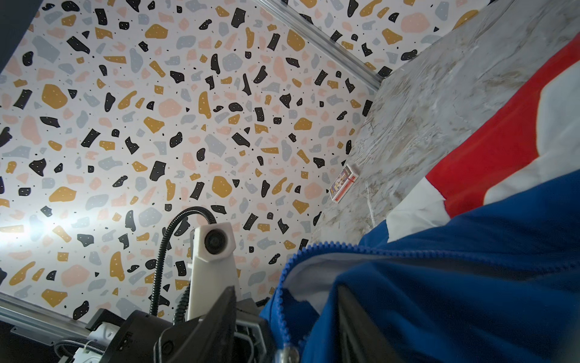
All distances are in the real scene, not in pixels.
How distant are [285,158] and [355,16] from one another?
413mm

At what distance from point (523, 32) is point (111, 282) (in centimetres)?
97.3

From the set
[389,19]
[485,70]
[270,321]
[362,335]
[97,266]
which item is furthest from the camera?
[97,266]

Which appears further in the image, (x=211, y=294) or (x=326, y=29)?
(x=326, y=29)

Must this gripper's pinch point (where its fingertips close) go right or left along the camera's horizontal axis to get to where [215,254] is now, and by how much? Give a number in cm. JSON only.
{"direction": "left", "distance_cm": 6.3}

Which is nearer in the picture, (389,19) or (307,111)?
(389,19)

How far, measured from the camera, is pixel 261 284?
0.643 meters

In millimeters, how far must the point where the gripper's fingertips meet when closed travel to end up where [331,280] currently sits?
31

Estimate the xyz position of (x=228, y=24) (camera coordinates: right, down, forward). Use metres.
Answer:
(-0.176, -0.451, 0.632)

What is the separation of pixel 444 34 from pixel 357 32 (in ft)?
0.698

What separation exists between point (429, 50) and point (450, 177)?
37.8 centimetres

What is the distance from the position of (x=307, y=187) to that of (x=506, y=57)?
49.0cm

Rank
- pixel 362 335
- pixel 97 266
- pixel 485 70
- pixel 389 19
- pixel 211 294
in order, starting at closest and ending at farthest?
pixel 362 335 < pixel 211 294 < pixel 485 70 < pixel 389 19 < pixel 97 266

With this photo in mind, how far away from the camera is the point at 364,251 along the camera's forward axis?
11.2 cm

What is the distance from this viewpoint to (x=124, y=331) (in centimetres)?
19.3

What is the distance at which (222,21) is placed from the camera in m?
0.630

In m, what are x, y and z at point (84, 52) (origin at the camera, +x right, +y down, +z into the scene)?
(-0.564, -0.335, 0.571)

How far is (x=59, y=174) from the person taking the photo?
1.815 feet

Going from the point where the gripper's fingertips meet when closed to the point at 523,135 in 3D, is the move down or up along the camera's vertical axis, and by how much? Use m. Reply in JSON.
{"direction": "up", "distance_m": 0.092}

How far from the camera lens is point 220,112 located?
631mm

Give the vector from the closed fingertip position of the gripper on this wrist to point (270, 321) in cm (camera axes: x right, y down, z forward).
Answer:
(-0.7, 2.2, 1.7)

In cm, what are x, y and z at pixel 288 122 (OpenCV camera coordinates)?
(0.8, -17.4, 66.4)

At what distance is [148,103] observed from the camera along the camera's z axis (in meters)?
0.598

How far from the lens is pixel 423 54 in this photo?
0.492 m

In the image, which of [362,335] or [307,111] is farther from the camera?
[307,111]

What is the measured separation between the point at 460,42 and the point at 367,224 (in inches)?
14.75

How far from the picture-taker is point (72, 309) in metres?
0.542
